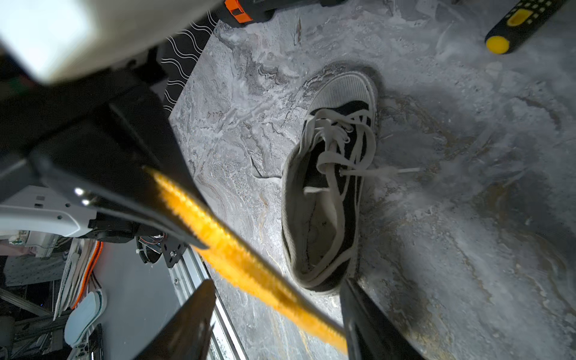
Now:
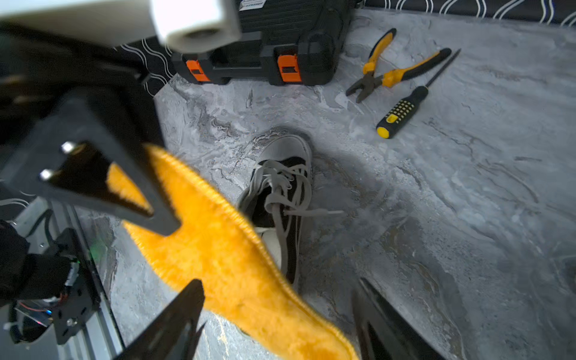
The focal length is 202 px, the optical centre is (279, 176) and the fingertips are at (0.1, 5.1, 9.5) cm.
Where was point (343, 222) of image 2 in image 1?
[418, 179]
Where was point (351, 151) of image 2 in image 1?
[437, 82]
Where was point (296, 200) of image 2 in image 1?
[356, 156]
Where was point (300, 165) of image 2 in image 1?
[361, 111]
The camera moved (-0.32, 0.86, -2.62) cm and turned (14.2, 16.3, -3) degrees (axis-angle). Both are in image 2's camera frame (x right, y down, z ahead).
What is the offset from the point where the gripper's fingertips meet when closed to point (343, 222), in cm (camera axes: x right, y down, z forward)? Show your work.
In image 1: (418, 179)
Lens distortion: small, but non-square pixels can throw off triangulation
Depth ≈ 26.4 cm
Right of the camera ≈ 8.4 cm
Down from the camera ≈ 5.7 cm
From the fingertips = (right, down, depth) − fingertips = (8.4, 5.7, 26.4) − (0.1, 5.1, 9.5) = (8.3, 0.6, 16.9) cm
Would the fingertips close on that exact spot? no
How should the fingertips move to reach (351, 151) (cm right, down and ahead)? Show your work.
In image 1: (437, 82)
Lens distortion: small
Corrected for the turn = (437, 82) rotated by (-14.2, -16.3, 3) degrees = (355, 152)
Disparity in x = 355 − 351 = 4 px, too small to triangulate
Depth ≈ 30.4 cm
Right of the camera ≈ 10.9 cm
Down from the camera ≈ -3.4 cm
From the fingertips = (right, down, depth) − fingertips = (10.9, -3.4, 30.4) − (0.1, 5.1, 9.5) = (10.8, -8.5, 20.9) cm
Would the fingertips close on that exact spot? no
